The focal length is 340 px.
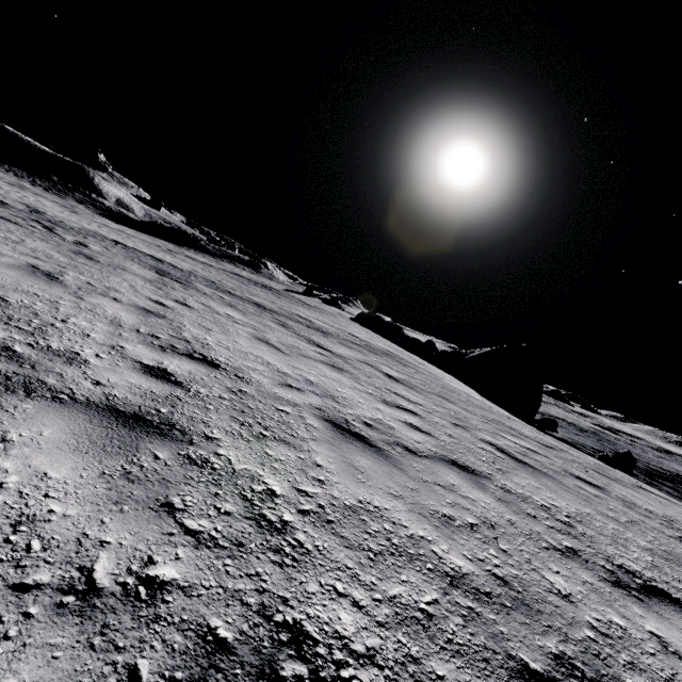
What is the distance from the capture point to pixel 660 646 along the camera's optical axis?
2641 millimetres

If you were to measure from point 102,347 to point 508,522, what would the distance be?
4887mm

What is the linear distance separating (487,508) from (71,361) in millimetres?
4569

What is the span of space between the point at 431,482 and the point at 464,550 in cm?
111

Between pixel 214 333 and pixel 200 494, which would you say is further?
pixel 214 333

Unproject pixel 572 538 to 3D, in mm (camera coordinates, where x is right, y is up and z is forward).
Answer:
(2700, -2303, 3973)

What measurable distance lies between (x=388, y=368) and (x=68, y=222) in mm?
16611

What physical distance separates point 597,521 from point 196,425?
18.4 ft

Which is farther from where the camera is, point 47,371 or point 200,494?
point 47,371

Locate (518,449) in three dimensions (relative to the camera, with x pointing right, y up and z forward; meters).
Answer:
(3.93, -2.40, 7.56)

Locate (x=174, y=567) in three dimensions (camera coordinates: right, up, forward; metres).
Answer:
(-0.81, -1.10, 1.65)

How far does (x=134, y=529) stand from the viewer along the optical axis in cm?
177

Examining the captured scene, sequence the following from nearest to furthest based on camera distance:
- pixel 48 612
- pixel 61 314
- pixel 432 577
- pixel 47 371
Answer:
pixel 48 612 < pixel 432 577 < pixel 47 371 < pixel 61 314

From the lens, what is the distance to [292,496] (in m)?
2.60

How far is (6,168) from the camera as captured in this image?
41281mm

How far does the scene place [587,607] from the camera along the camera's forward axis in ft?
9.04

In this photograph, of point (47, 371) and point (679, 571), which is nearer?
point (47, 371)

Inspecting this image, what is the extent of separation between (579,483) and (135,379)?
7.89 m

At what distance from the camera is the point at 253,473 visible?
8.76ft

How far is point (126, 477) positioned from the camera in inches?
82.1

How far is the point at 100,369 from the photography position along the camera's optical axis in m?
3.31

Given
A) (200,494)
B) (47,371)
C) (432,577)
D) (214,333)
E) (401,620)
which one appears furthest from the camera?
(214,333)

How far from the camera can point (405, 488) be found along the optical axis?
3514mm
